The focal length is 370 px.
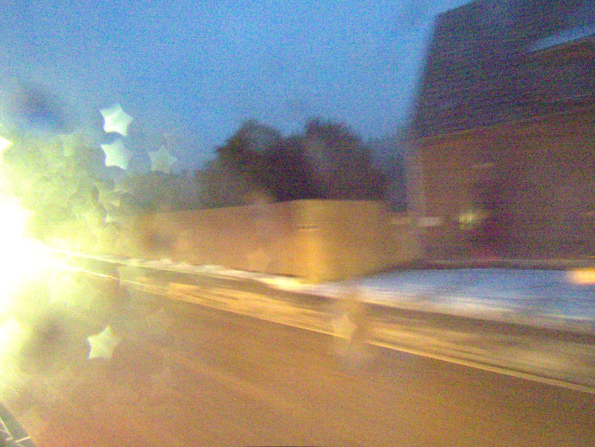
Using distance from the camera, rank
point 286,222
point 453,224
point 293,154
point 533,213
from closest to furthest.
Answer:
1. point 286,222
2. point 533,213
3. point 453,224
4. point 293,154

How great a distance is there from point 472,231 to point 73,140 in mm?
56918

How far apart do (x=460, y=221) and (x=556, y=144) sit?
10.2 feet

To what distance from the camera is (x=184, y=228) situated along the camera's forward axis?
12153 mm

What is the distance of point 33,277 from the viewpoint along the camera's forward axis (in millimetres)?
11792

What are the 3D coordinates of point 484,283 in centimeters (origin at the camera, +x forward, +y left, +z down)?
(836, -414, 129)

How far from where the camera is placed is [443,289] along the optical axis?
7.88m

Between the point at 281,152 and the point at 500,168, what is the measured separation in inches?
369

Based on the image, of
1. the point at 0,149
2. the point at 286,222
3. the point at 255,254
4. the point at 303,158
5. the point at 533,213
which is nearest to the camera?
the point at 286,222

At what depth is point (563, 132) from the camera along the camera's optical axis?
1000 centimetres

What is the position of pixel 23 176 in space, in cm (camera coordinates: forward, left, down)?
(4555, 3434, -579)

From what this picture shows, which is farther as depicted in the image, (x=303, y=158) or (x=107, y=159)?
(x=107, y=159)

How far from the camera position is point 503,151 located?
35.5 ft

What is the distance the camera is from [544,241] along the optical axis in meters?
10.3

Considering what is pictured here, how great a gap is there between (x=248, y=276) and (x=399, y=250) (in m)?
4.73

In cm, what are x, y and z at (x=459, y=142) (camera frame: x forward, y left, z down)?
(1144, -494, -241)

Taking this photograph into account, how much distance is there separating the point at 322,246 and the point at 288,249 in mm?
878

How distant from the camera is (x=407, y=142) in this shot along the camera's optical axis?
12003 mm

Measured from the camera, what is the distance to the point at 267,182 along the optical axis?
1583 centimetres

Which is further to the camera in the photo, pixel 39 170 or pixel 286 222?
pixel 39 170

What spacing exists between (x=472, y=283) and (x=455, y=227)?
3751mm

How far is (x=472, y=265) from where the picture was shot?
11.3m
